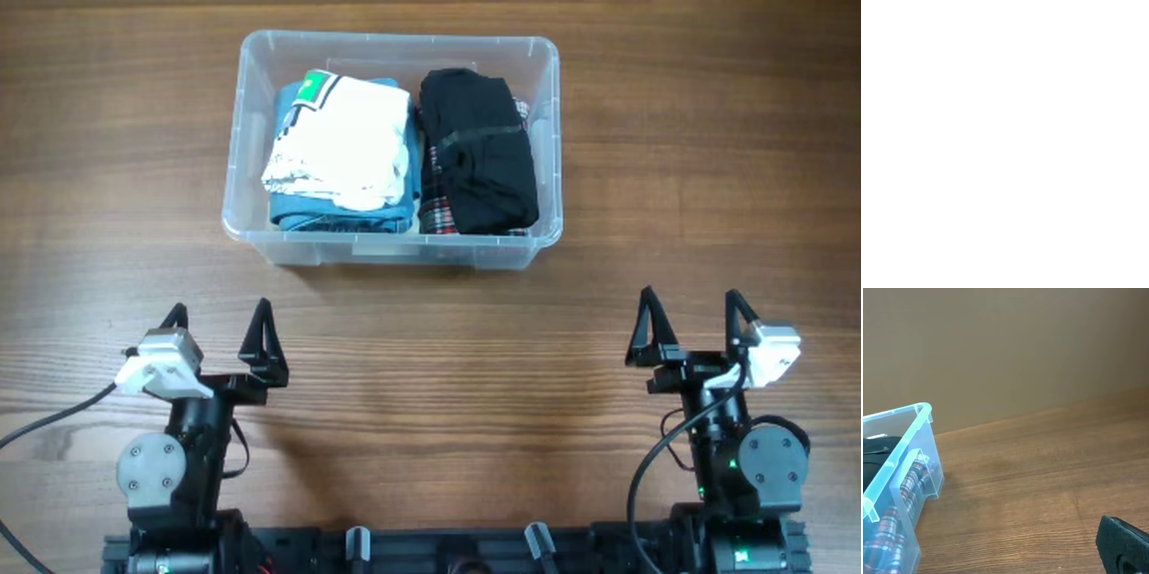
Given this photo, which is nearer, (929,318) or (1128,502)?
(1128,502)

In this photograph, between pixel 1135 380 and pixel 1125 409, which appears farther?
pixel 1135 380

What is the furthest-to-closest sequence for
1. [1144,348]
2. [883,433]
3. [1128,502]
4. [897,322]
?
[1144,348] → [897,322] → [883,433] → [1128,502]

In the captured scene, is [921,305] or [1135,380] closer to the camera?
[921,305]

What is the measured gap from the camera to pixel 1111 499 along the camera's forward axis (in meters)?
0.35

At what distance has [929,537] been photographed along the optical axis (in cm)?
34.7

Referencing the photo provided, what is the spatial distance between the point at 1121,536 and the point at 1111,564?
0.043 feet

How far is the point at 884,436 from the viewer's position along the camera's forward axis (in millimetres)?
406

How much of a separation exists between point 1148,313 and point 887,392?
55.7cm

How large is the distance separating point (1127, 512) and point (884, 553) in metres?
0.27

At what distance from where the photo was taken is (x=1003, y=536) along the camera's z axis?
0.33 meters

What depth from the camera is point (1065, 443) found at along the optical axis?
481 millimetres

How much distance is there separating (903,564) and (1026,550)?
138 millimetres

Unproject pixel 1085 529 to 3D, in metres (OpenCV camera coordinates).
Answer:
(0.090, 0.112, 0.313)

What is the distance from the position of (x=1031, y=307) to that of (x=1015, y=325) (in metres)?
0.04

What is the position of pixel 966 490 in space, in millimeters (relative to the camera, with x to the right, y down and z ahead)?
(-64, 95, 422)

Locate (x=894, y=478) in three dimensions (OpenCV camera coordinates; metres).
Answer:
(-0.122, 0.052, 0.277)

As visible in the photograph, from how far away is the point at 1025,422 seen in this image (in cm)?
58.8

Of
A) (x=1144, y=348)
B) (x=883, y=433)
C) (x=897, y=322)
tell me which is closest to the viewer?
(x=883, y=433)

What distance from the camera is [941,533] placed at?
34.9cm

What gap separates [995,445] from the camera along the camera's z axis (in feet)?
1.73

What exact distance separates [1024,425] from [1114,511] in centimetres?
28.9

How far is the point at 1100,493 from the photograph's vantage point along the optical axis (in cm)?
35.8
